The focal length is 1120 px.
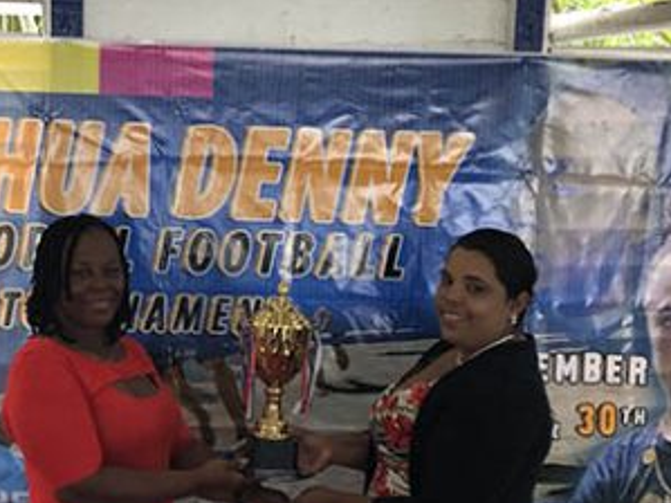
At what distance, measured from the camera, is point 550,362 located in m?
2.53

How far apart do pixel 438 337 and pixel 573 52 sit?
676mm

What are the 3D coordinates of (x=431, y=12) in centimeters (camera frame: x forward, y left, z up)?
(259, -21, 53)

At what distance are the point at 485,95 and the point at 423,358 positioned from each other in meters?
0.58

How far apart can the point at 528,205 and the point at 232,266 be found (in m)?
0.66

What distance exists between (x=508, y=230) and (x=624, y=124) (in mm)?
334

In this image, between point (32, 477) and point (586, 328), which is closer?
point (32, 477)

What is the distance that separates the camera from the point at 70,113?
2381 millimetres

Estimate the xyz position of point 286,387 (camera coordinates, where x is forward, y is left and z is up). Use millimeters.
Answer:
(2451, 109, -300)

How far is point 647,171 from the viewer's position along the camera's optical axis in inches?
99.6

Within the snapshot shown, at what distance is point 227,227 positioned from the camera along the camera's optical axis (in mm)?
2438

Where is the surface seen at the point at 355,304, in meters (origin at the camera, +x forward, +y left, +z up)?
(2.47, -0.04, -0.12)

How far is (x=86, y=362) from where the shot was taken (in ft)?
6.32

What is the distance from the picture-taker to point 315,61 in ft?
8.01

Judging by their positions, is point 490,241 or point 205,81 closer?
point 490,241

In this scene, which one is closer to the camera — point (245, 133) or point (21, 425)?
point (21, 425)

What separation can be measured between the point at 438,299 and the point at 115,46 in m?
0.91

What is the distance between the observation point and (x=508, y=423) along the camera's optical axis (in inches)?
73.2

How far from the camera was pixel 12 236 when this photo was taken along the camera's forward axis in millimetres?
2385

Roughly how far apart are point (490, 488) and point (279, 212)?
2.79 ft

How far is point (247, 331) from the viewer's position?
8.00 feet
